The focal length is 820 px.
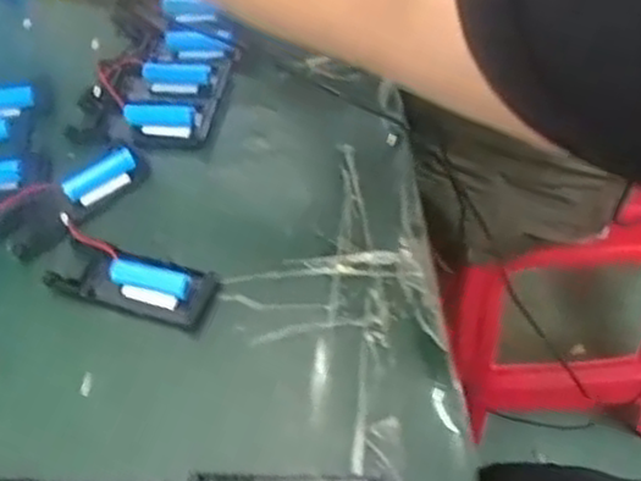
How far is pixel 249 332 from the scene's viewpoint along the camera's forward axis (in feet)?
1.571

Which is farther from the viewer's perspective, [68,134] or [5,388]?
[68,134]

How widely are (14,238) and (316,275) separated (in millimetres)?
204

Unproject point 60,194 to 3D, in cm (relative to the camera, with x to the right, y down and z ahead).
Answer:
(-17.1, -3.0, 54.6)

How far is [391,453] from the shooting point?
1.380 feet

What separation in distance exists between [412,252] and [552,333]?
31.85 inches

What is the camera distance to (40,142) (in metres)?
0.597

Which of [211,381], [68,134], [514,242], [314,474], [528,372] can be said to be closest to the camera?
[314,474]

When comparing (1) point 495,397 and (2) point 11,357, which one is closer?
(2) point 11,357

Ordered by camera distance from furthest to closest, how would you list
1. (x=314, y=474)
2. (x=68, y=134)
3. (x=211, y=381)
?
(x=68, y=134), (x=211, y=381), (x=314, y=474)

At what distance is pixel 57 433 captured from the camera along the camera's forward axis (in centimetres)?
45.2

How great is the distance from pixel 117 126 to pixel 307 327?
0.214 metres

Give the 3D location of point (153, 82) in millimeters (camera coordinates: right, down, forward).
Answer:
(-123, -117, 609)

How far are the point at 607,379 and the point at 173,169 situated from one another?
70.5cm

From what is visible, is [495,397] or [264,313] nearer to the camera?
[264,313]

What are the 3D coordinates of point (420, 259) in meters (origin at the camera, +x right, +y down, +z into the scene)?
(0.061, 0.012, 0.493)

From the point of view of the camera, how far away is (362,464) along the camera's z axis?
0.417 metres

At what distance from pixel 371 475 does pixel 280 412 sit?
0.064m

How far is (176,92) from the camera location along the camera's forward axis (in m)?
0.602

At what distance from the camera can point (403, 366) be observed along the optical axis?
1.485 ft

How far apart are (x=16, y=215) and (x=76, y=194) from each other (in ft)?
0.134

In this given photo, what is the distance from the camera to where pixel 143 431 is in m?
0.449

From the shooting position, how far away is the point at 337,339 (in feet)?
1.525
